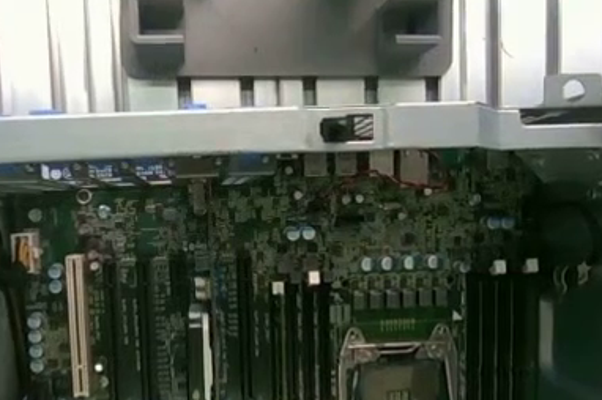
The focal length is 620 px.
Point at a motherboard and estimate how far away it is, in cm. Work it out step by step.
Position in the image: (259, 328)
Edge pixels: (27, 344), (534, 352)
Apparent size = √((534 − 27)² + (352 − 344)²) = 507 px
Real size ≈ 32.3 cm
Depth = focal length × real size / apparent size = 620 × 32.3 / 507 = 39.5 cm
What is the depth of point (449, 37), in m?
0.394
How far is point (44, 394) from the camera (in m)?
0.376
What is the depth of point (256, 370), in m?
0.393
